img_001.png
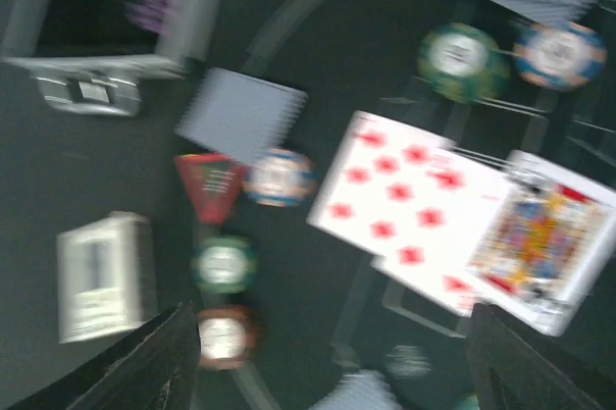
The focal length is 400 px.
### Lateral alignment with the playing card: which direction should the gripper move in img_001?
right

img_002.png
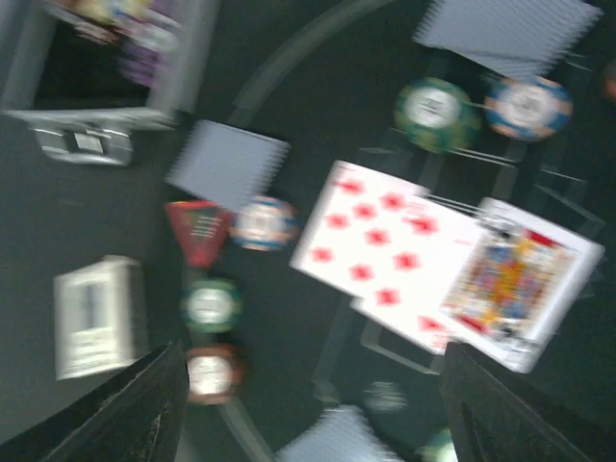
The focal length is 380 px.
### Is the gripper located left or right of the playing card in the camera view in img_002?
left

